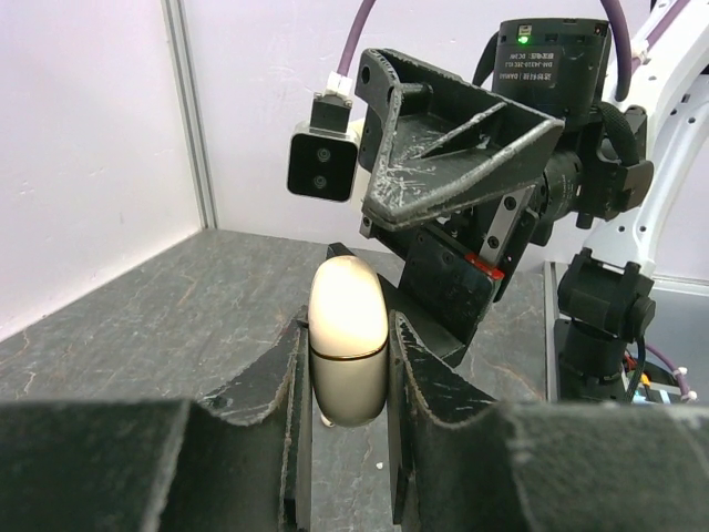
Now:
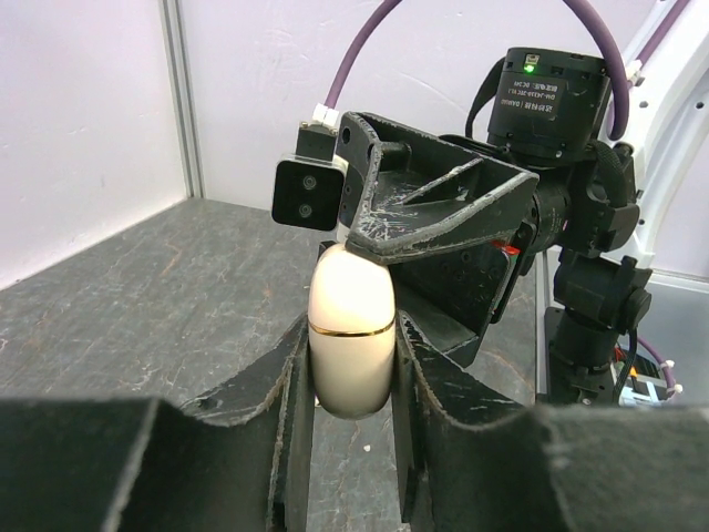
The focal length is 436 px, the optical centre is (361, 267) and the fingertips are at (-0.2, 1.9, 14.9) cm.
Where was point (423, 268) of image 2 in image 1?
[419, 279]
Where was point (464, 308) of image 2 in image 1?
[454, 320]
